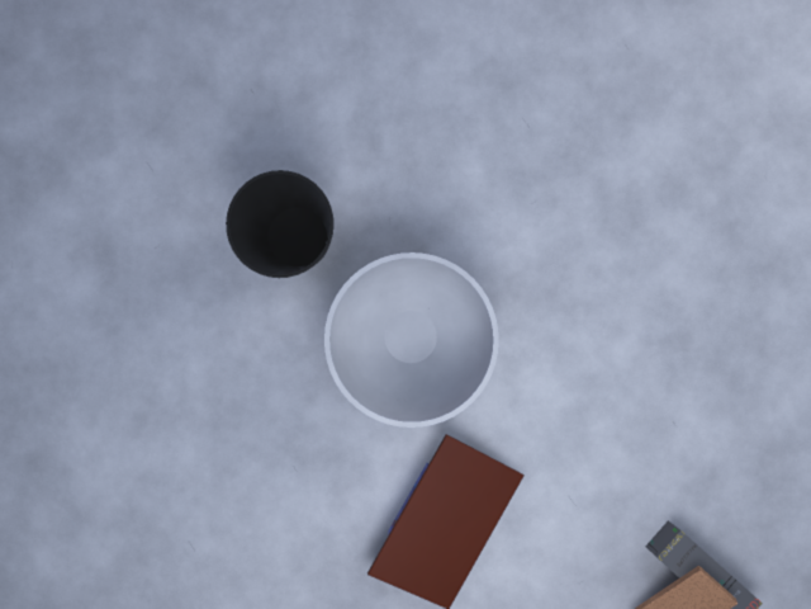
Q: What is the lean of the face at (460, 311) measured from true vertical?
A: 42 deg
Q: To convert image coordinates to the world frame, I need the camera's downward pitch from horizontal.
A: 89 deg
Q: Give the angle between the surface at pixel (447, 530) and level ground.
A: 16 deg
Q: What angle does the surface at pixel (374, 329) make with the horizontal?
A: 34 deg
